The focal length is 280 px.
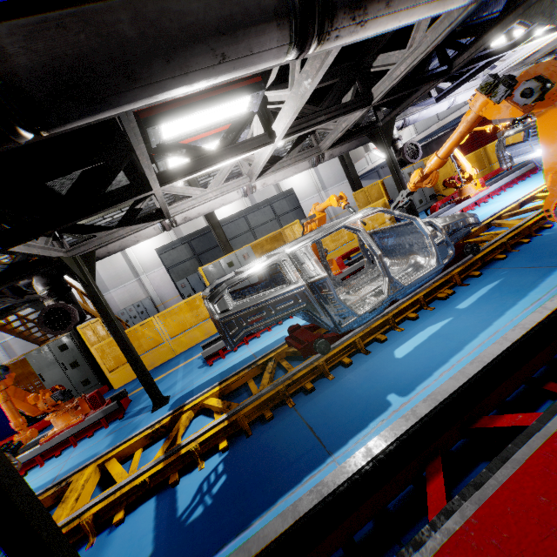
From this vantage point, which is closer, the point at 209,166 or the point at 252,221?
the point at 209,166

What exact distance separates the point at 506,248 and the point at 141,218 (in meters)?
6.93

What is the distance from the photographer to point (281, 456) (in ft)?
9.60

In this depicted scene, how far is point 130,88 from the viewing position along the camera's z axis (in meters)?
1.66

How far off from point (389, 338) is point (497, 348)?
5.71 feet

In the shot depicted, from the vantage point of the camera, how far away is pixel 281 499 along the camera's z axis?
246 centimetres

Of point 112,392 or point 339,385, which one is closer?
point 339,385

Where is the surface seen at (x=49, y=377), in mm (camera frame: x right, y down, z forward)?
(-7597, 3273, 9227)

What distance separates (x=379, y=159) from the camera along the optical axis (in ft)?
86.6

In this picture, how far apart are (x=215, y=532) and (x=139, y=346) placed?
7532 mm

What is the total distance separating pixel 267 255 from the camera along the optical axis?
491cm

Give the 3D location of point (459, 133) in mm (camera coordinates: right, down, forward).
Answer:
(2005, -1609, 3092)

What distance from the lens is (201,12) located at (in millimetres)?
1633

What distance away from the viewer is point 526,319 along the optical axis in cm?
257

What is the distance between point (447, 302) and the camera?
4.31 meters

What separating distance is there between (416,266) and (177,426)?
191 inches

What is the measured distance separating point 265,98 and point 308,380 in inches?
164

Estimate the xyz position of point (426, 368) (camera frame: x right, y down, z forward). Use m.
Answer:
(1.68, 1.02, 3.16)

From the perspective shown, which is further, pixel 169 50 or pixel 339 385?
pixel 339 385

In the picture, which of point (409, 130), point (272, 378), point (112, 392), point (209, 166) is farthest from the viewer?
point (409, 130)

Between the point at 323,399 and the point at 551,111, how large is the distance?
12.6ft

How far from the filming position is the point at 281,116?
3939 mm

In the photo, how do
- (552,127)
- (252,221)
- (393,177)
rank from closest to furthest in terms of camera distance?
(552,127) → (393,177) → (252,221)
